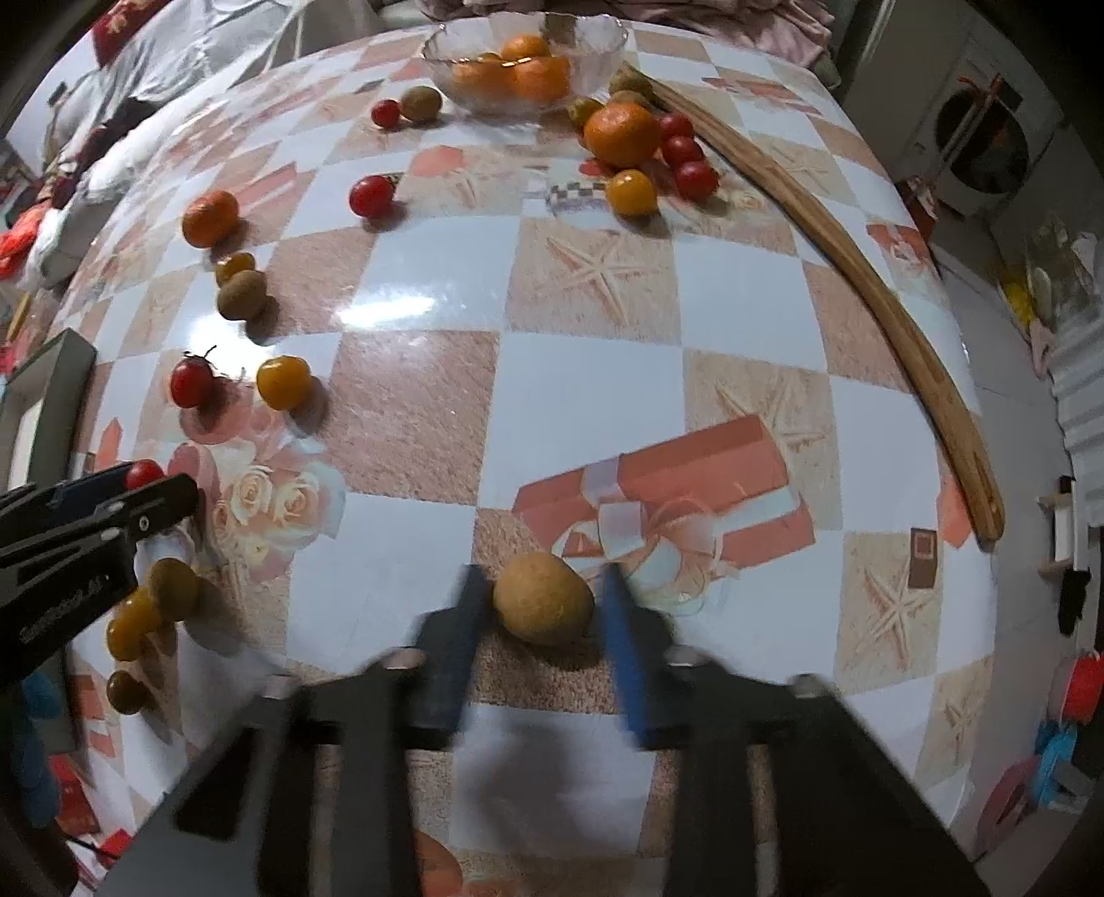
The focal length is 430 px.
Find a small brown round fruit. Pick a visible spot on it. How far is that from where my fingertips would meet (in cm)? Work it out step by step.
Where the fingertips would meet: pixel (545, 588), depth ≈ 12.9 cm
Small brown round fruit: pixel (544, 599), depth ≈ 10.4 cm
Forward = object depth - fingertip depth = 10.4 - 12.9 = -2.5 cm
Right of the fingertips ≈ 0.0 cm
Down from the fingertips ≈ -0.4 cm
Straight-line distance = √(forward² + right² + down²) = √((-2.5)² + 0.0² + (-0.4)²) = 2.5 cm
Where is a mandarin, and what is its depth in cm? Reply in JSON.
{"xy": [621, 135], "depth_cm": 14.6}
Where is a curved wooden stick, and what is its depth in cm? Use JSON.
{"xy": [862, 275], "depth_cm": 14.0}
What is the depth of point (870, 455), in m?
0.132
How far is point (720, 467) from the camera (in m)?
0.134
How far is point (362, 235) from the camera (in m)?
0.164
